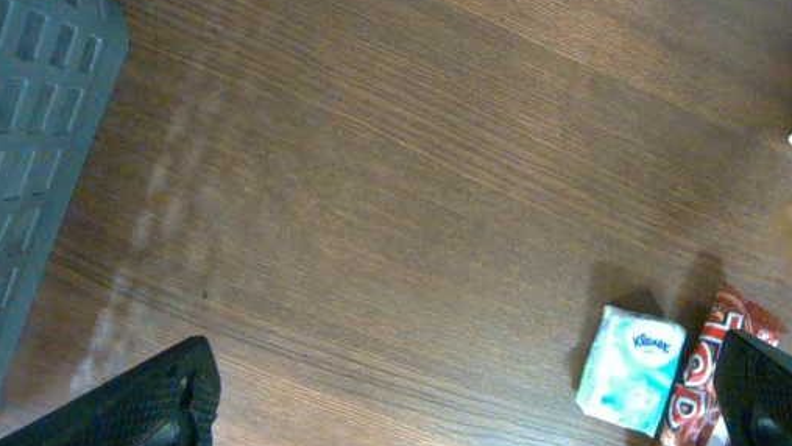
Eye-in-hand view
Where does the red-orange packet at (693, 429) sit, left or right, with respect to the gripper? Right
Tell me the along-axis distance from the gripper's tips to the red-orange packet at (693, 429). 16.1 cm
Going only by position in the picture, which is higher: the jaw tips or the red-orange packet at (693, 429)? The jaw tips
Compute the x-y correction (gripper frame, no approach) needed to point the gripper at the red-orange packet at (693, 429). Right by 15.0 cm / down by 22.5 cm
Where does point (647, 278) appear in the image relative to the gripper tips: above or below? Above
